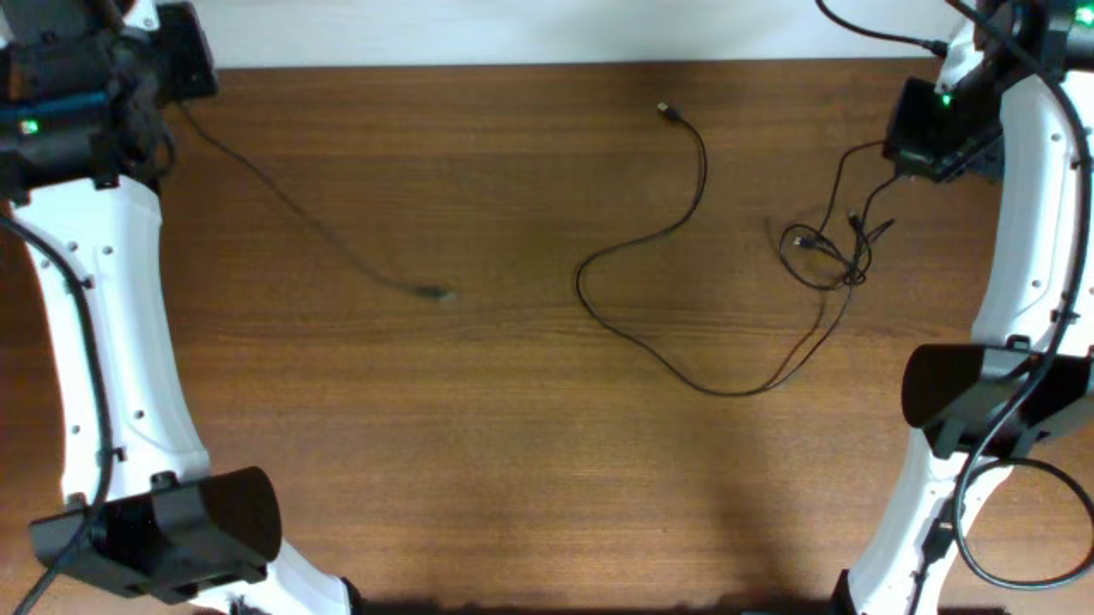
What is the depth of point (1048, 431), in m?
0.54
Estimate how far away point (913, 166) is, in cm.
69.1
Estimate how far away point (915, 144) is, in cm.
67.1
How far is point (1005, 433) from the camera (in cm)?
55.3
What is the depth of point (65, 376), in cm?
42.6
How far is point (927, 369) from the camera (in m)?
0.57
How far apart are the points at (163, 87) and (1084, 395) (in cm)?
64.9
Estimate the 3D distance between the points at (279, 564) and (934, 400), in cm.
48.3
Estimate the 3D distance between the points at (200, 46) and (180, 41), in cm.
1.5
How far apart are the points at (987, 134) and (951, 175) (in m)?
0.07
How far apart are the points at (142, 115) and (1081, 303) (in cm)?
59.1
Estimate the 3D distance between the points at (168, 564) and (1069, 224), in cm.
59.4
